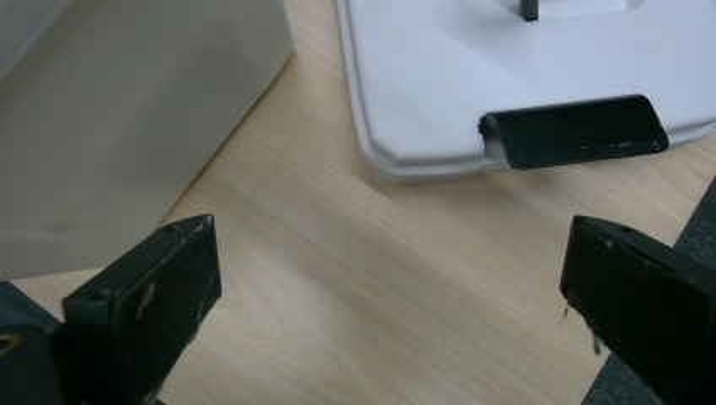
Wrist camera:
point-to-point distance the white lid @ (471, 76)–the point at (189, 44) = 0.119 m.
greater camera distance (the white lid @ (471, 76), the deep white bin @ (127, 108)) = The white lid.
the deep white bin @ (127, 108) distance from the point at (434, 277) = 0.149 m.
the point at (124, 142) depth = 0.129 m.
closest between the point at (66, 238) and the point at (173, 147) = The point at (66, 238).
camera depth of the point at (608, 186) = 0.189 m.
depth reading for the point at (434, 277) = 0.185 m.
